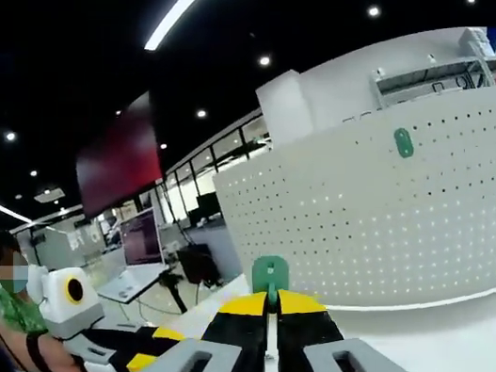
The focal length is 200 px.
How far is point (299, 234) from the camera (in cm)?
40.1
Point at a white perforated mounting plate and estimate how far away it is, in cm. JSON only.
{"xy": [382, 220], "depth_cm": 29.7}
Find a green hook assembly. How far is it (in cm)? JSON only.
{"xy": [271, 274], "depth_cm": 12.8}
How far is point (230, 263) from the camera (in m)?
2.378
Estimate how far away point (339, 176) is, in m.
0.326
